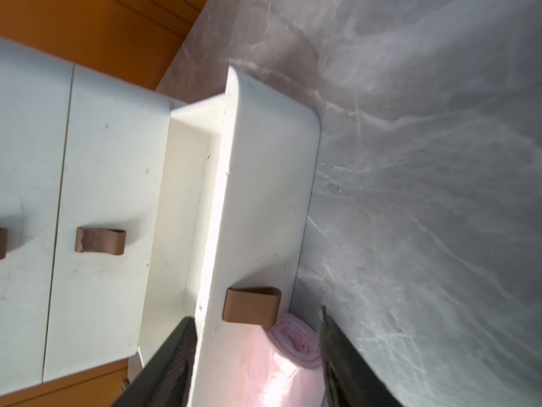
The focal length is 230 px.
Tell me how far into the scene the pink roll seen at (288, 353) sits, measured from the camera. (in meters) 0.139
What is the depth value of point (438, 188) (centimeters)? 12.0
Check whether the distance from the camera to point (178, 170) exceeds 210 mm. Yep
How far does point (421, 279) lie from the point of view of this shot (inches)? 4.8
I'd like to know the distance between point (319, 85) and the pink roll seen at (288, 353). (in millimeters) 176
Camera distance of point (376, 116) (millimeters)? 144
